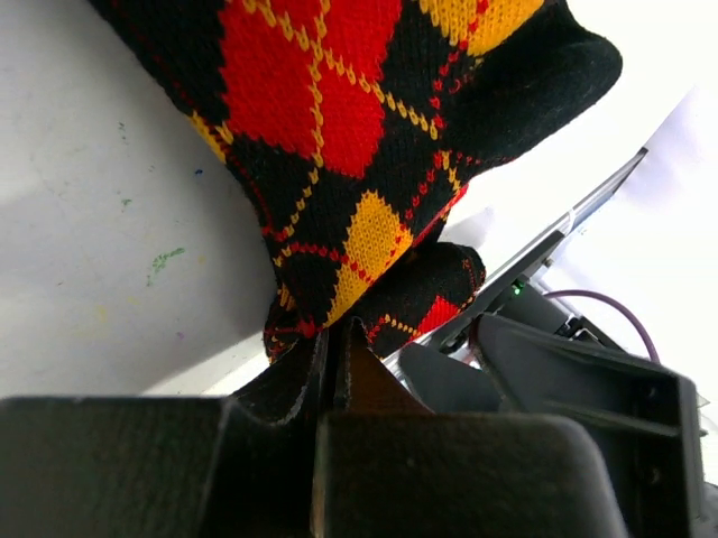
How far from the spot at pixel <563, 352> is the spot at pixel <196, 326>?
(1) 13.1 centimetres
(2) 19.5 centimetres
(1) 13.1 centimetres
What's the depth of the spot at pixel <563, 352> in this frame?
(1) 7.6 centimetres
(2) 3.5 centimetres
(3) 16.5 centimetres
(3) 16.5 centimetres
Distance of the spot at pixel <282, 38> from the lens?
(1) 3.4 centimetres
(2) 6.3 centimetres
(2) 6.3 centimetres
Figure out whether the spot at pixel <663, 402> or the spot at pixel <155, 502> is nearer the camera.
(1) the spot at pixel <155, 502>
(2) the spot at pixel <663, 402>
(1) the spot at pixel <155, 502>
